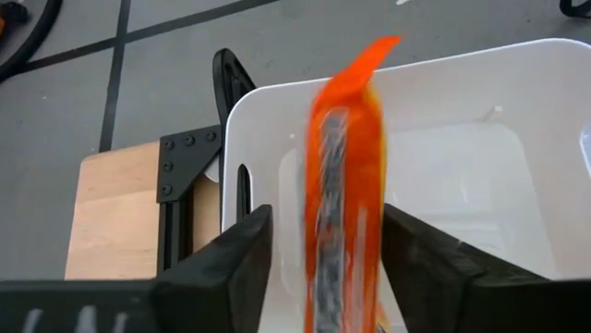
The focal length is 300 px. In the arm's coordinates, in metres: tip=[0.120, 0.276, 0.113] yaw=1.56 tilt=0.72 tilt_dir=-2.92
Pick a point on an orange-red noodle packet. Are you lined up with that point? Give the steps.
Orange-red noodle packet: pixel (343, 176)
Going straight down, the gripper lands at: (325, 221)
Error right in the picture ≈ 0.008 m
Error up in the picture ≈ 0.011 m
Picture right, in the arm's axes = (cos(yaw), sin(yaw)) = (cos(1.56), sin(1.56)) = (0.011, 1.000)
Picture up, in the arm's axes = (-sin(yaw), cos(yaw)) = (-1.000, 0.011)
Move = error right * picture right + error up * picture up = 0.008 * (0.011, 1.000) + 0.011 * (-1.000, 0.011) = (-0.011, 0.008) m
New position = tip + move = (0.120, 0.276) + (-0.011, 0.008) = (0.109, 0.284) m
Distance to move = sqrt((-0.011)^2 + 0.008^2) = 0.014 m
Lined up (within 0.02 m)? 0.014 < 0.02, so yes
